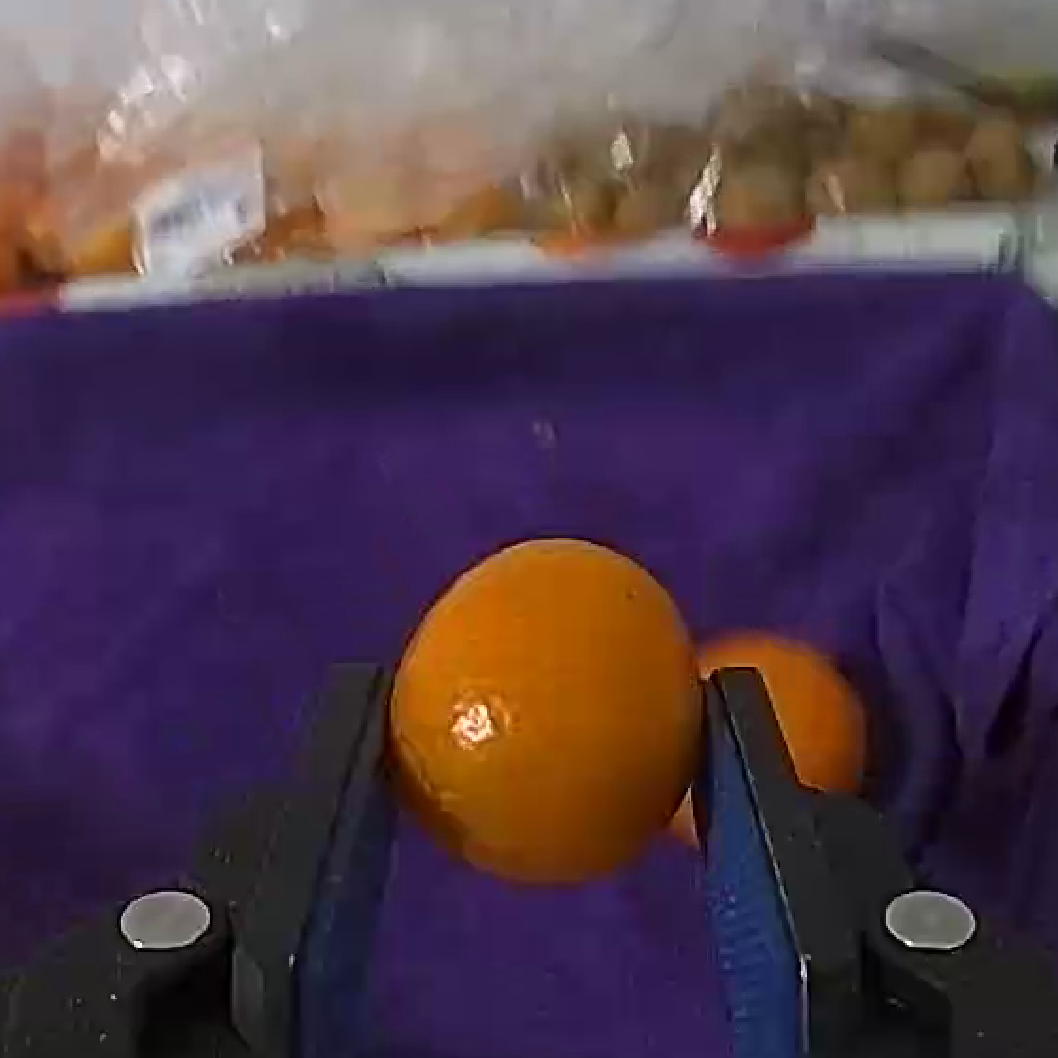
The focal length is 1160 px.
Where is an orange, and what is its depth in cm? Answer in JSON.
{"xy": [548, 699], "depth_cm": 10.2}
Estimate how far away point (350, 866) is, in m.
0.089
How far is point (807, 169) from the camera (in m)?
0.339
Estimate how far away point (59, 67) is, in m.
0.441
